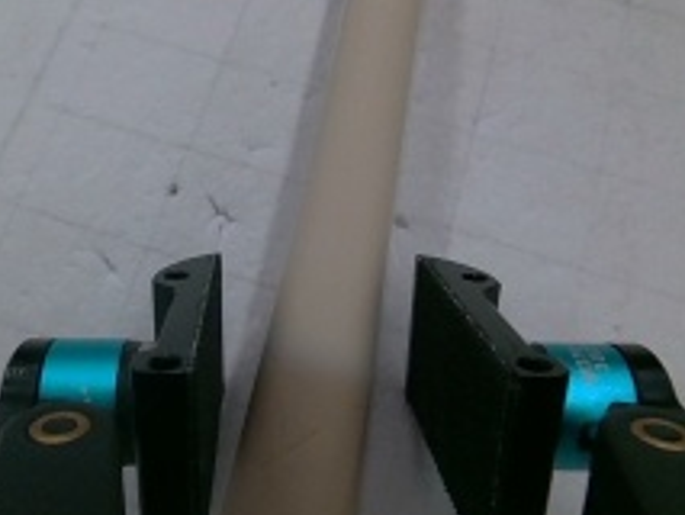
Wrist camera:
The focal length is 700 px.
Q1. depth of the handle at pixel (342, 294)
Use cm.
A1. 10.3 centimeters

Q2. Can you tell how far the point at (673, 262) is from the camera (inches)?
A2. 5.0 inches

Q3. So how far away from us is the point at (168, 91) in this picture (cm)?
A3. 12.6 centimeters

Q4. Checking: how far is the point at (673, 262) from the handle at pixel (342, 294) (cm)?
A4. 6.2 centimeters

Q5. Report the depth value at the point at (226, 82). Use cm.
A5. 12.9 centimeters

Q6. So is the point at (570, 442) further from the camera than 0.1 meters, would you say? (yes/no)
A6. no

